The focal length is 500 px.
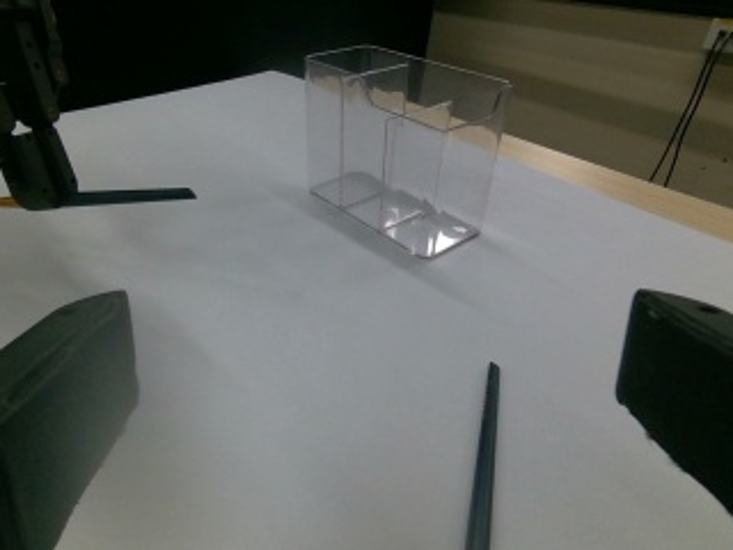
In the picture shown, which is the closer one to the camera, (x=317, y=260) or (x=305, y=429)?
(x=305, y=429)

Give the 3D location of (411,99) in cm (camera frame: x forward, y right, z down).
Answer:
(33.9, 3.0, -11.8)

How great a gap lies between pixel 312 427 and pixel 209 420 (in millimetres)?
45

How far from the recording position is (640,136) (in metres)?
1.34

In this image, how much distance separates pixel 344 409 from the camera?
22.0 centimetres

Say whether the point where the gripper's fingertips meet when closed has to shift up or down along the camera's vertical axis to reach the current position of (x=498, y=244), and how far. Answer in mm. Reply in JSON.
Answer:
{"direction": "up", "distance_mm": 27}

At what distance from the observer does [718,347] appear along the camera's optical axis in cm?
7.3

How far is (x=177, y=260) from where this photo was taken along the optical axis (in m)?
0.31

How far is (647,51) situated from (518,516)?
1.39 m

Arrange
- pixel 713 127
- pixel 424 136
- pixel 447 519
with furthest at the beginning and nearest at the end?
pixel 713 127, pixel 424 136, pixel 447 519

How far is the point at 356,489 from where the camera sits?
7.43 inches

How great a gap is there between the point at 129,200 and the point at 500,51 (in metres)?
1.51

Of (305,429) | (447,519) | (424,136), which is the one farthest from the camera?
(424,136)

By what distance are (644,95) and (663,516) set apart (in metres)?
1.37

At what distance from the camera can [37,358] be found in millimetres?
62

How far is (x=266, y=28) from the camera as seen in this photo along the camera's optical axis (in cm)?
107.7

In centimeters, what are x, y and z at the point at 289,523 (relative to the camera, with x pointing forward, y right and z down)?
(17.7, -2.8, 8.9)

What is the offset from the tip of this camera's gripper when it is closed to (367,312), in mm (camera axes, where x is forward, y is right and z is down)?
(161, 0, 14)

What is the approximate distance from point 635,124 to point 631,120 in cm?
1.7

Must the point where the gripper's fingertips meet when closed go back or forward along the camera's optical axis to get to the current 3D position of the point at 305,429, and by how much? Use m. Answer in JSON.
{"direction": "forward", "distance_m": 0.097}

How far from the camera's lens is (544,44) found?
1.42m

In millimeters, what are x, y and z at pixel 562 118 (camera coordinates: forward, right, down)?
(1472, 560, -452)

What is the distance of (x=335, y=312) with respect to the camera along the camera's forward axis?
10.72 inches

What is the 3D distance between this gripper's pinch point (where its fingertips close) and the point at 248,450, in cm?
11.9

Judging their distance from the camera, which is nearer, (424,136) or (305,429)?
(305,429)

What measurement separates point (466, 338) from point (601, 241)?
14.4cm

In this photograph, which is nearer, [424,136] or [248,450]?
[248,450]
